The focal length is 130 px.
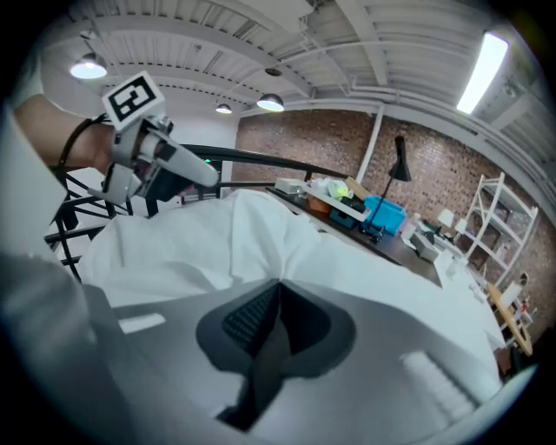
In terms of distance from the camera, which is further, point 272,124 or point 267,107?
point 272,124

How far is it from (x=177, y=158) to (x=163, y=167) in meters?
0.019

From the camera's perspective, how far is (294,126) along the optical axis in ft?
10.652

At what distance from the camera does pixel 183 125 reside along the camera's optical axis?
144.59 inches

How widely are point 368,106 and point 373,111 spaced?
153 mm

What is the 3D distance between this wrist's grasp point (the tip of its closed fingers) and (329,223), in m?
0.608

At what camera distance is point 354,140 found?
89.03 inches

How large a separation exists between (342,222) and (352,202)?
0.378ft

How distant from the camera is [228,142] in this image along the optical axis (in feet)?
17.525

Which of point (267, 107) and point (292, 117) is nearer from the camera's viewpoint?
point (267, 107)

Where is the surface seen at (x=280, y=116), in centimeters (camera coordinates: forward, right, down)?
(352.1, 1.9, -313.4)

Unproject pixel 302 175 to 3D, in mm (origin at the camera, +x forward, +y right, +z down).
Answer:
(3328, 608, -1077)

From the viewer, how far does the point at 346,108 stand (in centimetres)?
216.6

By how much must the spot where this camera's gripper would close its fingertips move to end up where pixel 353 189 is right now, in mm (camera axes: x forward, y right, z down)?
(833, 584, -266)

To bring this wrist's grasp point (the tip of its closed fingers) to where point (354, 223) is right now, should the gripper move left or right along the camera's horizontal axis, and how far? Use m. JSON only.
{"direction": "right", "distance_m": 0.390}

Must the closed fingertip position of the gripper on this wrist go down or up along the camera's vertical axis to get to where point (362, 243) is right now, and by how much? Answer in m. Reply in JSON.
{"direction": "down", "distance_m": 0.076}

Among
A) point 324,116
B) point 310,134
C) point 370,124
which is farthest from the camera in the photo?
point 310,134

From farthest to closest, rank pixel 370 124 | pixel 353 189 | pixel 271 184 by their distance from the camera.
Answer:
pixel 370 124 → pixel 271 184 → pixel 353 189

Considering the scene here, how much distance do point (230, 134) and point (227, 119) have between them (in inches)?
26.70

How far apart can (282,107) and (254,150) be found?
285.9cm

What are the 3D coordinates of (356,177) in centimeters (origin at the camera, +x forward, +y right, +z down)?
(227.8, 149.3, -74.5)

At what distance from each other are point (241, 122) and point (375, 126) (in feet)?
18.106

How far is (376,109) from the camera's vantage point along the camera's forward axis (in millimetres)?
1751

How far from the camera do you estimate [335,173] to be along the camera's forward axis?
1.868 meters

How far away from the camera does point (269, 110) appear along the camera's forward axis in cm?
374.3

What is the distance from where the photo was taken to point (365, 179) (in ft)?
7.450
